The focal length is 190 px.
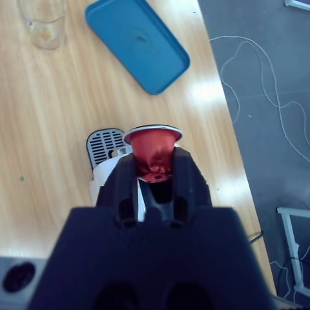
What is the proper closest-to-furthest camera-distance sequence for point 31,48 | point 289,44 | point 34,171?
1. point 34,171
2. point 31,48
3. point 289,44

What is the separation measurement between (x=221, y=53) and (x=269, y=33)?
2.617ft

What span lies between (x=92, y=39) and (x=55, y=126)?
209 millimetres

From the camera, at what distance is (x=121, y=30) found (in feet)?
1.484

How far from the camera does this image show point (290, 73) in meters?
2.049

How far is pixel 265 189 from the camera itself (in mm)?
1653

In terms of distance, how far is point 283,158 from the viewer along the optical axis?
1.799m

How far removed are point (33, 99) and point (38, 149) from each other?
9.5 centimetres

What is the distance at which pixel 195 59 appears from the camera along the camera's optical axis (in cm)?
53.2

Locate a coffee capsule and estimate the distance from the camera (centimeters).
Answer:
(153,152), 10.5 centimeters

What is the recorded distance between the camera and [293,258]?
5.382 feet

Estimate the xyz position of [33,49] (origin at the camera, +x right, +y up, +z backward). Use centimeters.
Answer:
(-23.3, 20.3, -37.2)

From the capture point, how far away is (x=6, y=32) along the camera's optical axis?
0.358 meters

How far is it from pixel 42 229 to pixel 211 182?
0.384 m

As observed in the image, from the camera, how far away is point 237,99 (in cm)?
167.8

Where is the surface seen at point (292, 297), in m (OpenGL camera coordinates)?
(1.211, -1.261, -1.599)

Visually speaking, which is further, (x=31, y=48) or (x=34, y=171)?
(x=31, y=48)

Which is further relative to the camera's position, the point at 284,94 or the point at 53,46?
the point at 284,94
